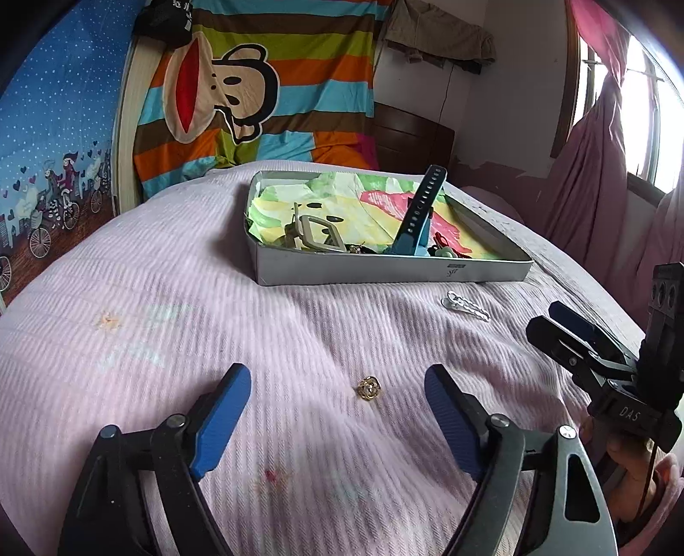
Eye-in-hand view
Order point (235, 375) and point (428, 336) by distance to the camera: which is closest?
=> point (235, 375)
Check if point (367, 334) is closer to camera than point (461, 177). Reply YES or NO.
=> YES.
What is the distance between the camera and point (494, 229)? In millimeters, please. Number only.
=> 356
